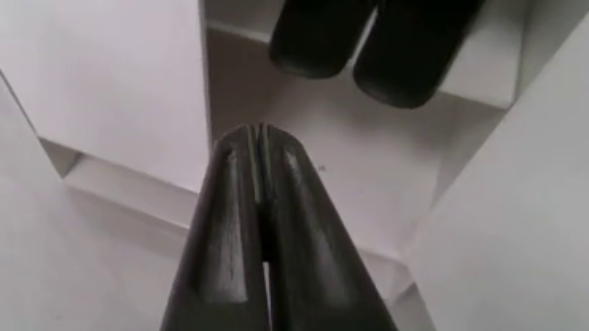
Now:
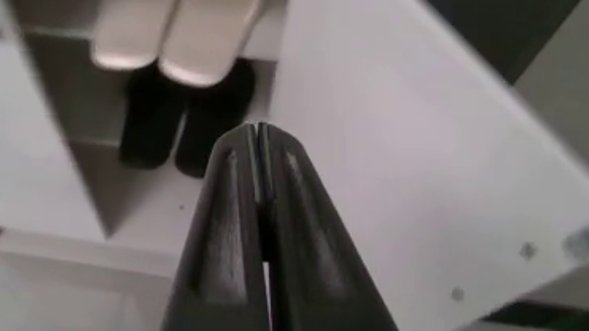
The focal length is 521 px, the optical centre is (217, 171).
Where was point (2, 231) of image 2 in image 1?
[79, 159]
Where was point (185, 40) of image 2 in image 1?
out of view
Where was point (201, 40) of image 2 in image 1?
out of view
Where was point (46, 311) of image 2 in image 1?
[113, 266]
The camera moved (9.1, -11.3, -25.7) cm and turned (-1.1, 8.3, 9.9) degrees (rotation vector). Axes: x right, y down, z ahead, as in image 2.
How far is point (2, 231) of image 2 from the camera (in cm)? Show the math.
In image 1: (79, 159)
Lens distortion: small
Corrected for the turn = (79, 159) rotated by (1.1, -8.3, -9.9) degrees = (-6, 180)
Disparity in y = 180 - 231 = -51 px
Pixels from centre = 180 - 171 = 9 px
Depth = (focal length * move down - pixels from centre * move ahead) / disparity = (521 * (-11.3) - 9 * (-25.7)) / (-51) = (-5887.3 - (-231.3)) / (-51) = -5656 / (-51) = 110.9 cm
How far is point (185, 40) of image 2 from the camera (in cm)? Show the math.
In image 1: out of view, so can't triangulate
Depth by eye ~ 57.3 cm
